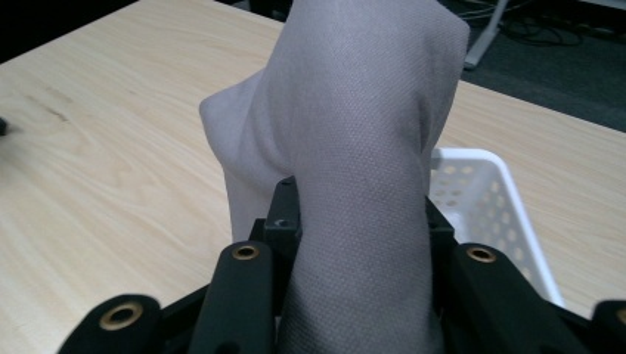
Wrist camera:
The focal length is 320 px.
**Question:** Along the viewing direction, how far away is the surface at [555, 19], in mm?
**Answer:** The surface at [555, 19] sits about 1974 mm away.

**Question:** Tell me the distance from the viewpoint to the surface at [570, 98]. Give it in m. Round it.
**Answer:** 1.54 m or so.

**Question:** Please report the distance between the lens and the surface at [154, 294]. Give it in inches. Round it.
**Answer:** Roughly 10 in from the viewpoint.

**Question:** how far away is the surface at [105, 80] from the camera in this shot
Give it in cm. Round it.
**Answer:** 45 cm or so.

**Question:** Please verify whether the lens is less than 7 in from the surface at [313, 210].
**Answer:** Yes.

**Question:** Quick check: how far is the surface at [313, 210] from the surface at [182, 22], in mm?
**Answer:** It comes to 574 mm.

